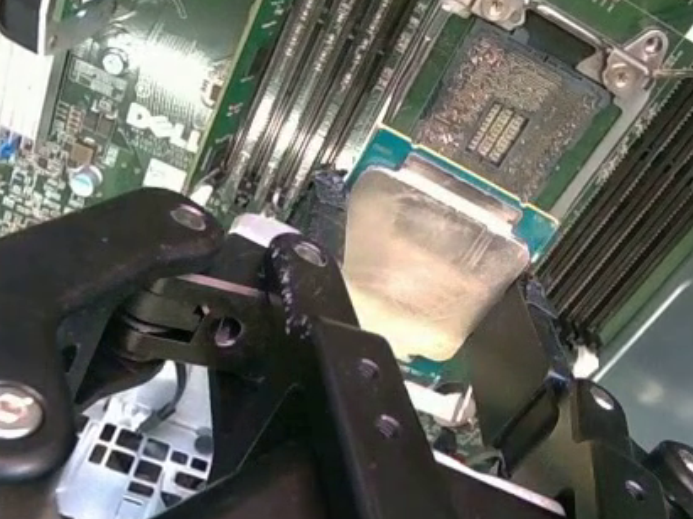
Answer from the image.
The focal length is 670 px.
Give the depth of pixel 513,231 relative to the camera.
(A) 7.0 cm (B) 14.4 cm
(B)
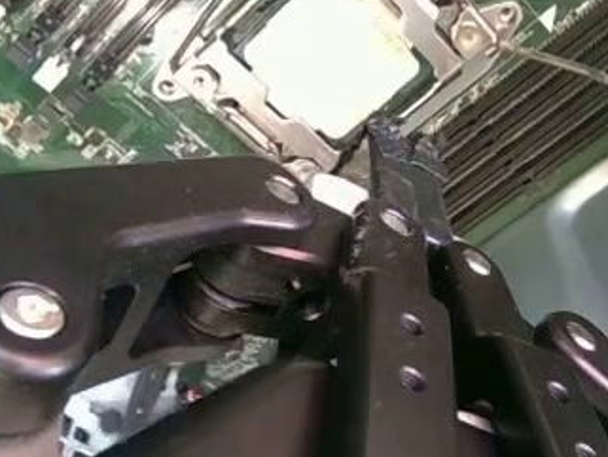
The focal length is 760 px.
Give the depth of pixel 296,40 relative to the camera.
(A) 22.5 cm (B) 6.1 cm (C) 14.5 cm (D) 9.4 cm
(A)
